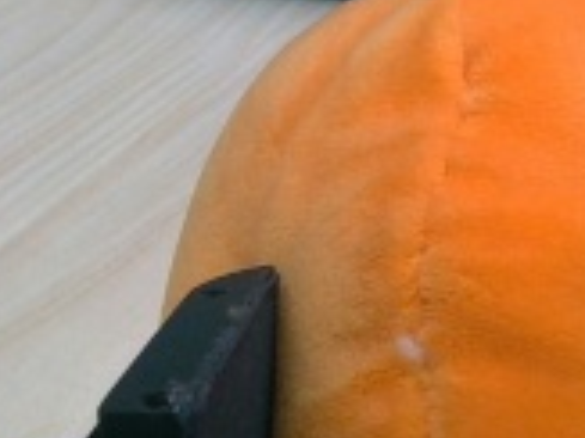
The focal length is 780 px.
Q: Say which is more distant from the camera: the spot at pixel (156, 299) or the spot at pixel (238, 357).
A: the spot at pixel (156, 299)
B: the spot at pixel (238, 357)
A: A
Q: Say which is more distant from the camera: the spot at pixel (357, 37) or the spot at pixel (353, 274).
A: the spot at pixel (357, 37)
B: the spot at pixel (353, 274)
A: A
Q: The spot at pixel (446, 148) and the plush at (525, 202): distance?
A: 0.011 m
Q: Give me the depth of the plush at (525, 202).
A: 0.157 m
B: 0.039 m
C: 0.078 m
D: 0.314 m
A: C
